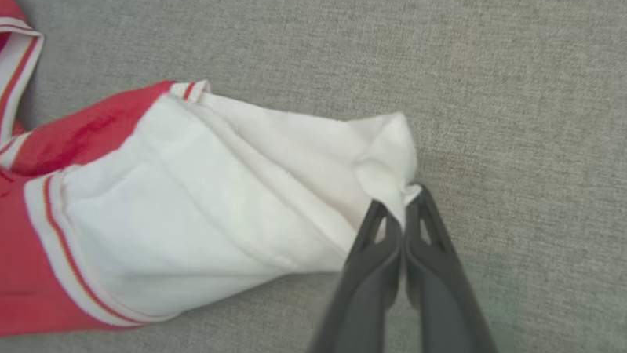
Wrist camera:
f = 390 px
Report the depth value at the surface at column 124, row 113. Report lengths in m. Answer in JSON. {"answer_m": 0.177}
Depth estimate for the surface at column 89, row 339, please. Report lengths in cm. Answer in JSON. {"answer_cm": 18.9}
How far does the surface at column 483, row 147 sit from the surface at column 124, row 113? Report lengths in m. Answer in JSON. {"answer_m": 0.149}
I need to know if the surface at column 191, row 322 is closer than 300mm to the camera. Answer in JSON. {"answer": true}
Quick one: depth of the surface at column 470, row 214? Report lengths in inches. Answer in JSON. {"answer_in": 5.1}
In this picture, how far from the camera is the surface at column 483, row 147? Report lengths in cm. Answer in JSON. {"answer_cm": 13.2}
